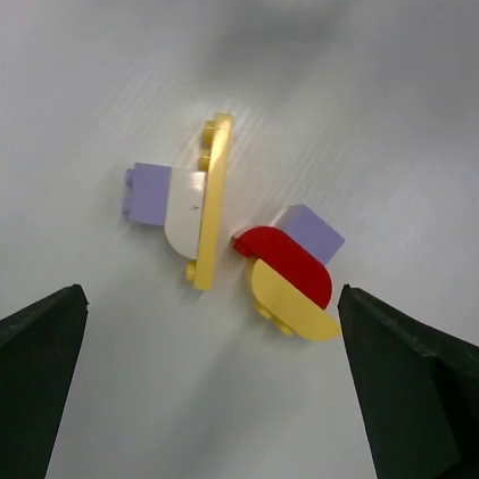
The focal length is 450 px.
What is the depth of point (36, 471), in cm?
11.4
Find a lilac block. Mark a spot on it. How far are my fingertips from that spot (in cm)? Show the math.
Where the fingertips would meet: pixel (210, 299), depth ≈ 14.9 cm
Lilac block: pixel (300, 223), depth ≈ 24.5 cm
Forward = object depth - fingertip depth = 24.5 - 14.9 = 9.6 cm
Right of the fingertips ≈ 4.5 cm
Down from the fingertips ≈ -3.0 cm
Straight-line distance = sqrt(forward^2 + right^2 + down^2) = sqrt(9.6^2 + 4.5^2 + (-3.0)^2) = 11.0 cm
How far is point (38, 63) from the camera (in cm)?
25.4
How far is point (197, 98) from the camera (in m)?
0.264
